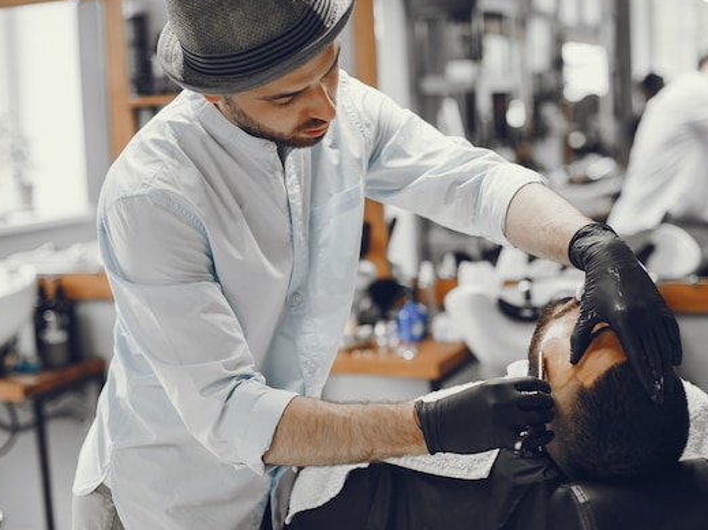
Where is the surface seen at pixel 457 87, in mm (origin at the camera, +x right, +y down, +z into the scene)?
(362, -619, 3036)

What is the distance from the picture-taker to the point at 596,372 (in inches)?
45.7

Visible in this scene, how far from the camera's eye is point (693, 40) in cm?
278

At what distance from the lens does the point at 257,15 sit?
117 cm

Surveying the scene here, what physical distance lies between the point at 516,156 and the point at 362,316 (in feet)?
2.64

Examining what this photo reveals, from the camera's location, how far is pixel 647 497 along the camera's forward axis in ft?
3.58

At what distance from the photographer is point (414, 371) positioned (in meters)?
2.57

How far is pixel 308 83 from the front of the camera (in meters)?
1.24

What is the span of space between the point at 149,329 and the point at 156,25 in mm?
2232

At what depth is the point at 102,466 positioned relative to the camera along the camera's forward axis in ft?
4.96

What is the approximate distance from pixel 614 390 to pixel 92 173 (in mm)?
2854

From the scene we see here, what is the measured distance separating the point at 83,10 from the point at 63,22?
0.18 meters

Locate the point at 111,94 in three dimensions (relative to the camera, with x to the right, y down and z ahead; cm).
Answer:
(-91, -64, 330)

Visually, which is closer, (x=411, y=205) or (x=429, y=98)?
(x=411, y=205)

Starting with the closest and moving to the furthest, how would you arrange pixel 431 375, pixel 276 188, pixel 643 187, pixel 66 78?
pixel 276 188
pixel 431 375
pixel 643 187
pixel 66 78

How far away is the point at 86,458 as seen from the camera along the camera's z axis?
1578 millimetres

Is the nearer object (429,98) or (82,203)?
(429,98)

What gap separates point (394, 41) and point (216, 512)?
1.96m

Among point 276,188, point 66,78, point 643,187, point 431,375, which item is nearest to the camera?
point 276,188

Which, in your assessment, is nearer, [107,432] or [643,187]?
[107,432]

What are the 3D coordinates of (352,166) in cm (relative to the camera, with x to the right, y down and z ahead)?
(0, -17, 153)

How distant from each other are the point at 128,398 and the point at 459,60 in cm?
197

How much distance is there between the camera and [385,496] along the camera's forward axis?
4.65 ft
